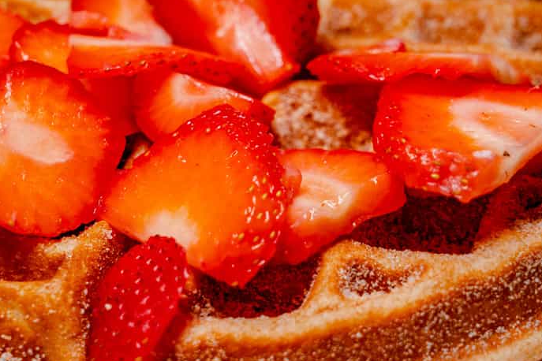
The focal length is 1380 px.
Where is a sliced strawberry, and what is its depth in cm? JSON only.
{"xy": [409, 66], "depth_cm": 25.9}
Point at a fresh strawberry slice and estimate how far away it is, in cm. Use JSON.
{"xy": [470, 132], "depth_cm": 24.3}
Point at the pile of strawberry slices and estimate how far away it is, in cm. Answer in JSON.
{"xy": [196, 123], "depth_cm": 24.3}
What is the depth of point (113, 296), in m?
0.234
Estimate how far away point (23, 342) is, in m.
0.240
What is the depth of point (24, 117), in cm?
24.9
